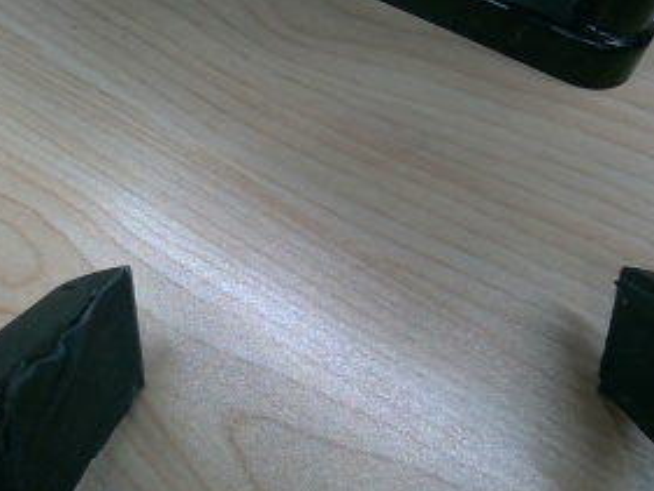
Give me the range from the camera to pixel x=273, y=257. I need it in centimeters.
10.9 centimetres.
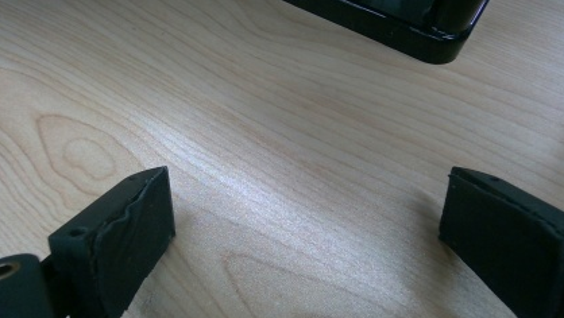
Give me the range from the camera to pixel x=108, y=170. I need it in centimeters.
10.7 centimetres.
